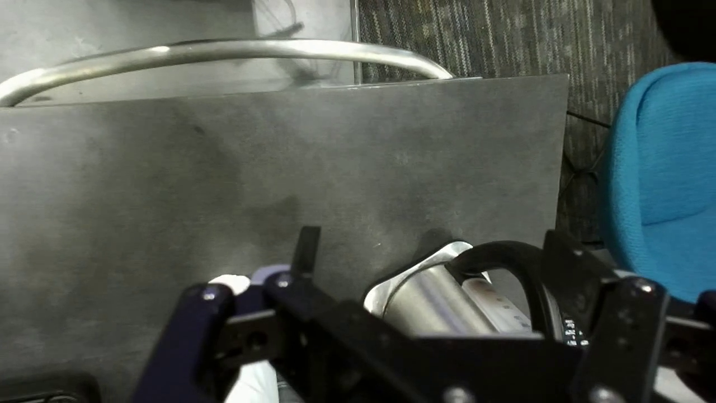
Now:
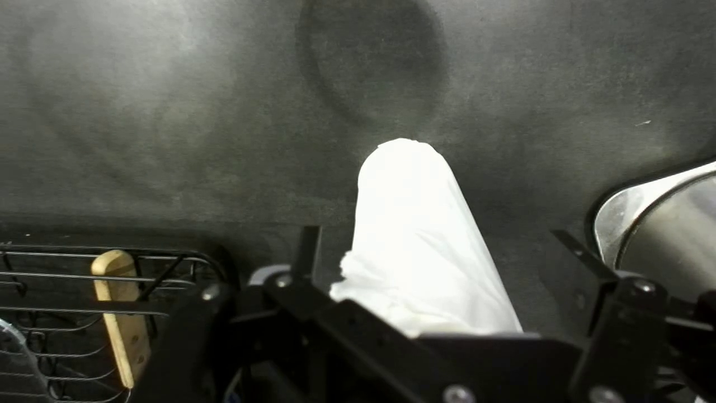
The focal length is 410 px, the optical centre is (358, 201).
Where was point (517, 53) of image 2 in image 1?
[292, 214]
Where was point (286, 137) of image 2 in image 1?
[136, 286]
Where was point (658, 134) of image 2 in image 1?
[387, 250]
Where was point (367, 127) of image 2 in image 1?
[198, 271]
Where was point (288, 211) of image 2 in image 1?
[142, 340]
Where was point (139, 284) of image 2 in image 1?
out of view
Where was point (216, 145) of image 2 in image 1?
[76, 301]
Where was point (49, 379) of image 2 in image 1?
out of view
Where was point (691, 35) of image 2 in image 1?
[388, 195]
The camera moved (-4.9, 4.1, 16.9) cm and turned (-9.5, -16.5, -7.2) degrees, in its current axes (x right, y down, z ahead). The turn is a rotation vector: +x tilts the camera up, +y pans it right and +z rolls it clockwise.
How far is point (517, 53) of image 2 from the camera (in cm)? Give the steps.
Match in image 1: (292, 214)
Lens distortion: small
Corrected for the turn = (292, 214) rotated by (9.5, 16.5, 7.2) degrees = (414, 145)
Disparity in x = 414 − 517 = -103 px
Pixels from centre = 414 − 358 = 56 px
Depth = (focal length × move right − pixels from centre × move ahead) ÷ disparity = (410 × (-4.9) − 56 × 16.9) ÷ (-103) = (-2009 − 946.4) ÷ (-103) = -2955.4 ÷ (-103) = 28.7 cm
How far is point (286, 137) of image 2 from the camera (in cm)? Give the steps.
Match in image 1: (136, 286)
Lens distortion: small
Corrected for the turn = (136, 286) rotated by (9.5, 16.5, 7.2) degrees = (270, 193)
Disparity in y = 193 − 137 = 56 px
Pixels from centre = 193 − 201 = -8 px
Depth = (focal length × move down − pixels from centre × move ahead) ÷ disparity = (410 × 4.1 − (-8) × 16.9) ÷ 56 = (1681 − (-135.2)) ÷ 56 = 1816.2 ÷ 56 = 32.4 cm
